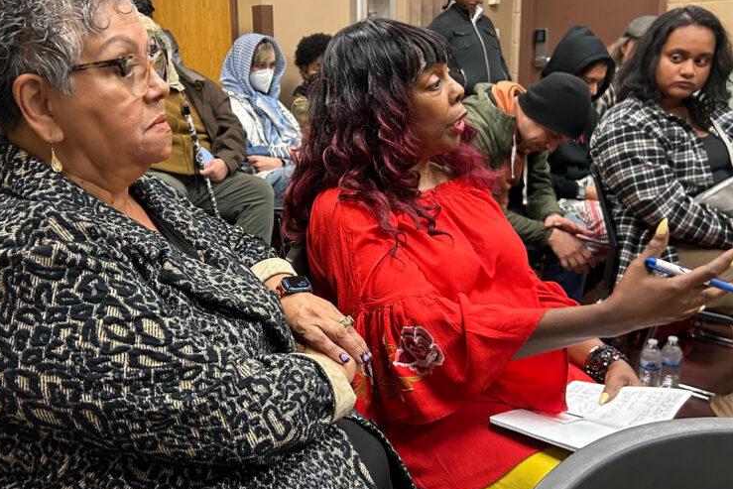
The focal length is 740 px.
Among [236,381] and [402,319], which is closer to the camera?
[236,381]

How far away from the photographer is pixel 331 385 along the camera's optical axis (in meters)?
1.07

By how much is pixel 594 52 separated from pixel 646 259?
3086 mm

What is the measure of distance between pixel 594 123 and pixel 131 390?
11.1ft

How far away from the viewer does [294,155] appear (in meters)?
1.71

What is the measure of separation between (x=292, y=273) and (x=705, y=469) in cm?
87

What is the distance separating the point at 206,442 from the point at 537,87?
7.40 ft

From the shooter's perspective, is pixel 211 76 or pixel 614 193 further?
pixel 211 76

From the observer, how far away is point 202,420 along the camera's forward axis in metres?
0.88

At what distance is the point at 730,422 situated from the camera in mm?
707

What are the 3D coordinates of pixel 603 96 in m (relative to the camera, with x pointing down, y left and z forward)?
(-0.64, -1.03, 3.26)

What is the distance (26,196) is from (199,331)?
0.28 meters

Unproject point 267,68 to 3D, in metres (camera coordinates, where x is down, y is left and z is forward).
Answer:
(-1.10, 0.62, 4.62)

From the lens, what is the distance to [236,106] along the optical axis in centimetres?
431

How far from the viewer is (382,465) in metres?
1.23

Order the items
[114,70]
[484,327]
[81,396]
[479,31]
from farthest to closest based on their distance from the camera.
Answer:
[479,31]
[484,327]
[114,70]
[81,396]

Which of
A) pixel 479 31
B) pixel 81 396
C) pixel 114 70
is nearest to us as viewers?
pixel 81 396

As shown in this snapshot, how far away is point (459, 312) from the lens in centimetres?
139

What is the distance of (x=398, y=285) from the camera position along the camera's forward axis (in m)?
1.42

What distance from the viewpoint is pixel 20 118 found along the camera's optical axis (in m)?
1.00

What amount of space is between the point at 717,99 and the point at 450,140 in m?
1.49

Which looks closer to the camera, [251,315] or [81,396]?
[81,396]

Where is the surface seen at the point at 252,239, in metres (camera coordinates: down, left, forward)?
(-0.01, 0.23, 1.49)
